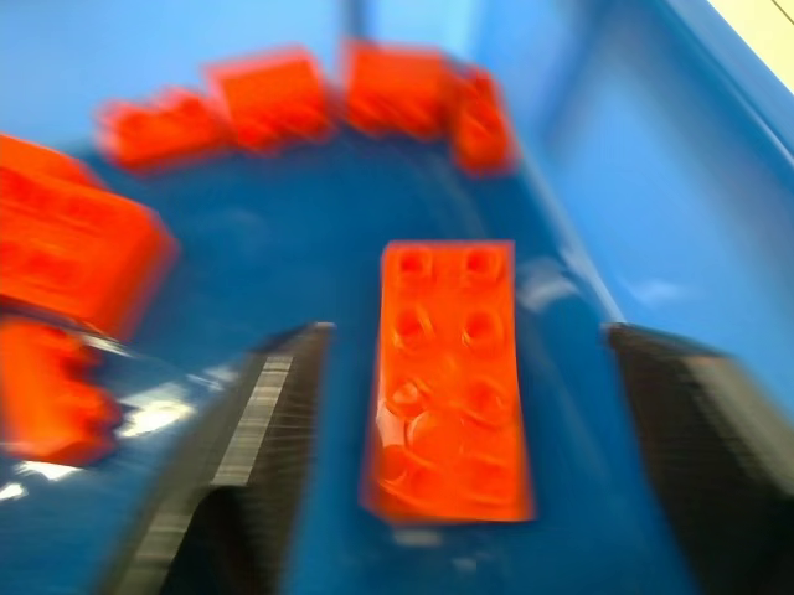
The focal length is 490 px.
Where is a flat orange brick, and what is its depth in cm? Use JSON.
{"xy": [449, 379], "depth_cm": 10.8}
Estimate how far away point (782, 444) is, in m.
0.06
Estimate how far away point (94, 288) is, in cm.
12.4
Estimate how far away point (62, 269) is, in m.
0.12
